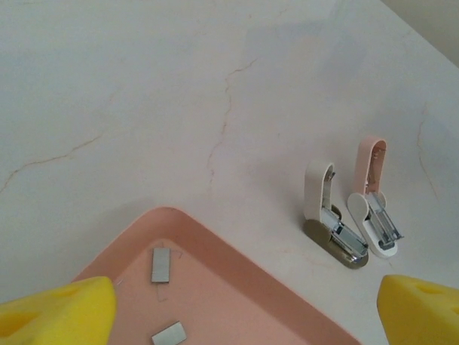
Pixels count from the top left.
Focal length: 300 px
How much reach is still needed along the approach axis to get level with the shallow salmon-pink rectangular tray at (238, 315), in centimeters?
8.4 cm.
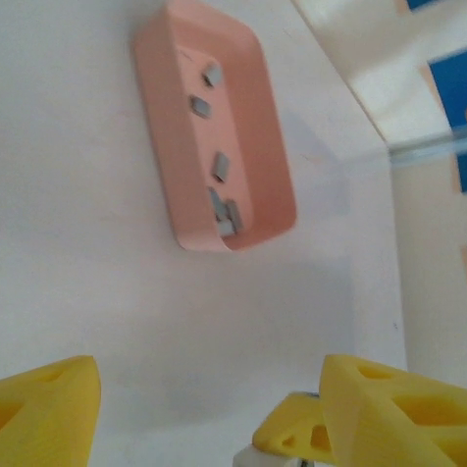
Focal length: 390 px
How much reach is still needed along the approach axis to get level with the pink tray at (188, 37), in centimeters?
28.0 cm.
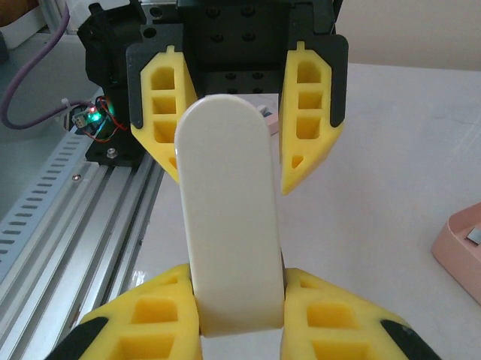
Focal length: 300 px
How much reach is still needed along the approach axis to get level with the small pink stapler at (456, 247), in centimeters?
14.0 cm.
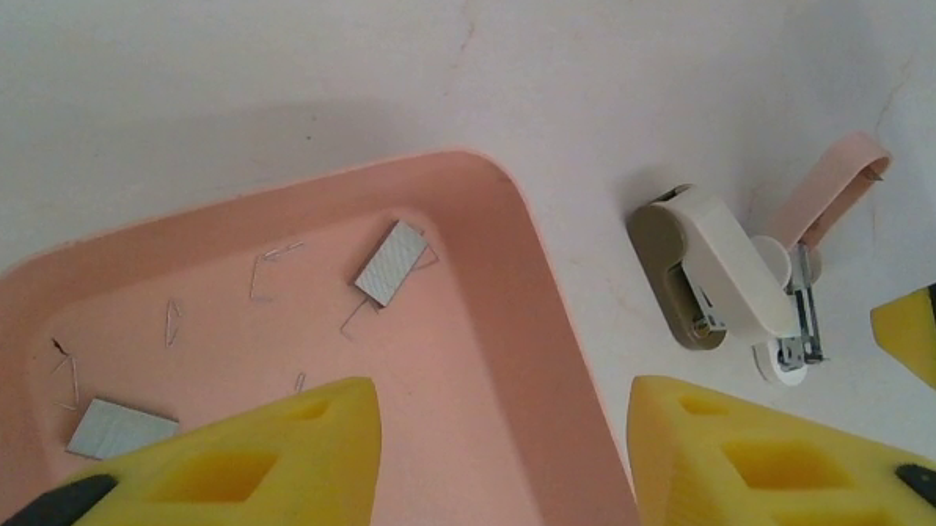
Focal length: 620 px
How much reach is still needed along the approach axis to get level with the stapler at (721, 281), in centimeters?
12.1 cm.
